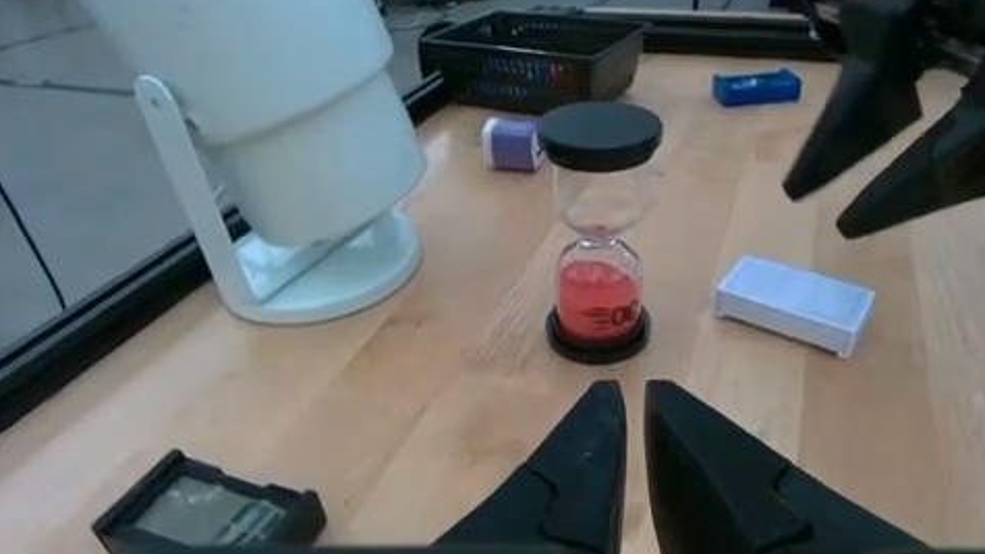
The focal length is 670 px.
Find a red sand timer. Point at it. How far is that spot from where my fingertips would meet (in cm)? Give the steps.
Where the fingertips would meet: pixel (627, 402), depth ≈ 11.0 cm
Red sand timer: pixel (598, 135), depth ≈ 23.5 cm
Ahead = object depth - fingertip depth = 23.5 - 11.0 = 12.5 cm
Right of the fingertips ≈ 0.1 cm
Down from the fingertips ≈ -7.1 cm
Total distance = √(ahead² + right² + down²) = √(12.5² + 0.1² + (-7.1)²) = 14.4 cm
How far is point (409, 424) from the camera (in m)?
0.259
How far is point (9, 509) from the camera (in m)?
0.233
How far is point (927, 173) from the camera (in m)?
0.224
